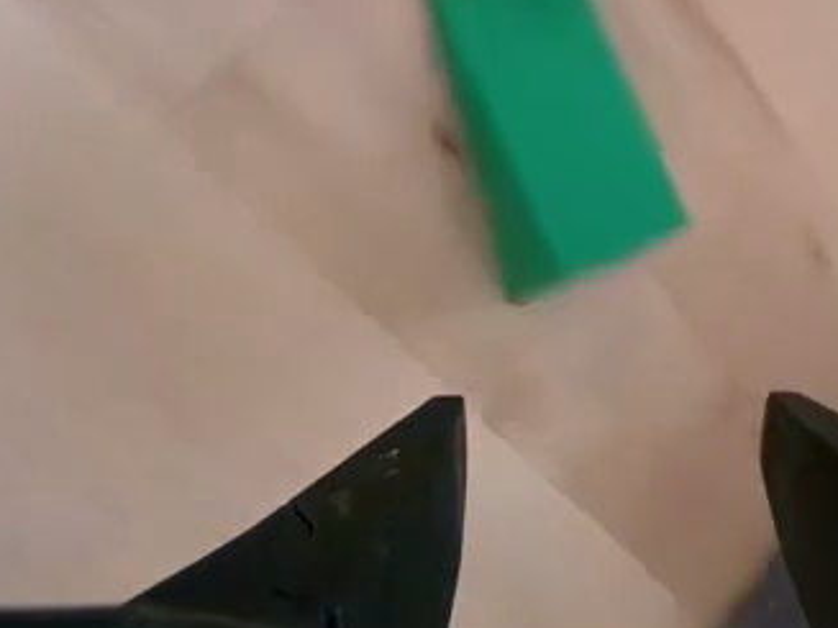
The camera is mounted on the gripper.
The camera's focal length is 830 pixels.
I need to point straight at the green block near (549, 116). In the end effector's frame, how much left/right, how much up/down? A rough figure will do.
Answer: left 1 cm; up 4 cm
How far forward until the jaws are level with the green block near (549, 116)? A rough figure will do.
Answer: about 4 cm
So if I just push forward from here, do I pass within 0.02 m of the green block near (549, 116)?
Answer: no
